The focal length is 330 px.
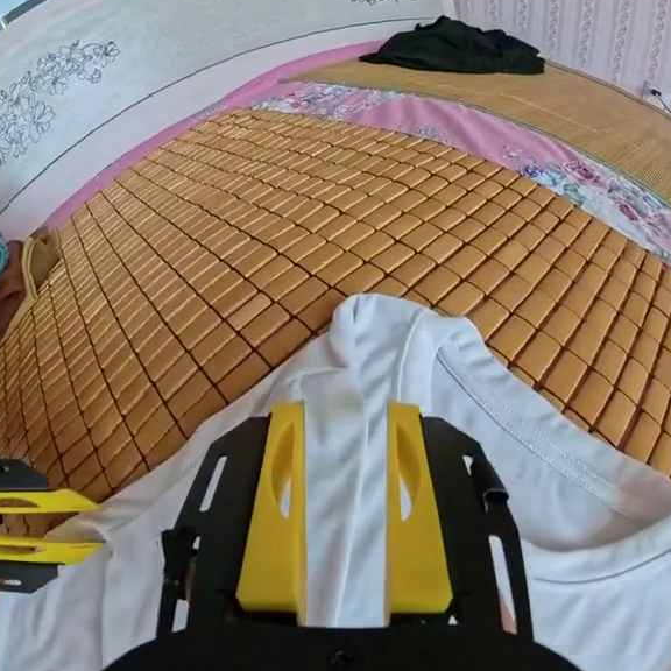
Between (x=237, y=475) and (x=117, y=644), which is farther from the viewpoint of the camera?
(x=117, y=644)

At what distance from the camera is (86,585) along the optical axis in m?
0.144

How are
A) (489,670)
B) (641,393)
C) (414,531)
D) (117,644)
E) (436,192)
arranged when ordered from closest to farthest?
(489,670) → (414,531) → (117,644) → (641,393) → (436,192)

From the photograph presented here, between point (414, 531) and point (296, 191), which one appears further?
point (296, 191)

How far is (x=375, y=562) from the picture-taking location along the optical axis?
0.463 ft

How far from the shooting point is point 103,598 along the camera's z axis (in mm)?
136

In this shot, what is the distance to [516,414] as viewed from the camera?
175 millimetres

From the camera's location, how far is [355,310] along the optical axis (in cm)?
22.6

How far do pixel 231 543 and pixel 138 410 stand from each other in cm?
21.2

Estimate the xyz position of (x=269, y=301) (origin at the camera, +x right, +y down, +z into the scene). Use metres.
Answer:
(-0.053, -0.029, 0.267)

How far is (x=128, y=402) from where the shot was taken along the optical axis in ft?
0.764

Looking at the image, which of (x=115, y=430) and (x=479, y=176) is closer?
(x=115, y=430)

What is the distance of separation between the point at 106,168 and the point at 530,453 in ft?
3.077

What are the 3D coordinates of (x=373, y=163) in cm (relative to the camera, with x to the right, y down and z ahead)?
(4.5, -21.7, 38.9)

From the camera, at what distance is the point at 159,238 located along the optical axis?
37.4 cm

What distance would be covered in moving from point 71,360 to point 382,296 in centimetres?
31.5

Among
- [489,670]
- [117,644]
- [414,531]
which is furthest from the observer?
[117,644]

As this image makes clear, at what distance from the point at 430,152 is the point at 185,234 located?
31.9 cm

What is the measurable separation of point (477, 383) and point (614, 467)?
0.337 feet

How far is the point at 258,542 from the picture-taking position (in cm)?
6.1

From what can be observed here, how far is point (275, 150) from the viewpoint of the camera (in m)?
0.467

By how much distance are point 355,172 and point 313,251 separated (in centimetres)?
15.0

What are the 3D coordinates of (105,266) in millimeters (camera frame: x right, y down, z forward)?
(-297, -103, 371)
